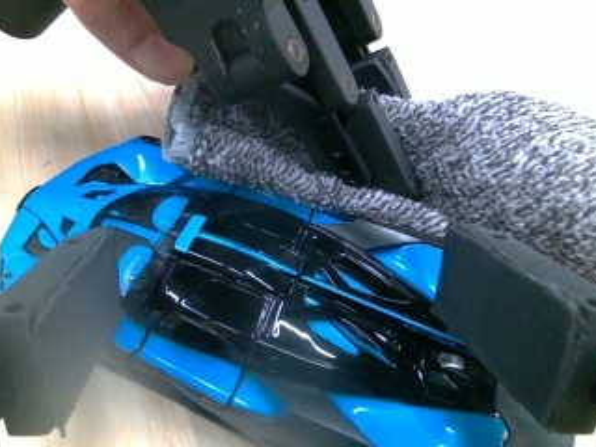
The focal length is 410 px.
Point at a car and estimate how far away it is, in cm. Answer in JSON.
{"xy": [278, 330], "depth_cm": 8.2}
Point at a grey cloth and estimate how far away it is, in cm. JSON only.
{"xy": [520, 172], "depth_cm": 10.3}
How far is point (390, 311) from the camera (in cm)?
8.5
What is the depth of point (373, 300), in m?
0.086
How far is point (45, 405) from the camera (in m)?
0.062
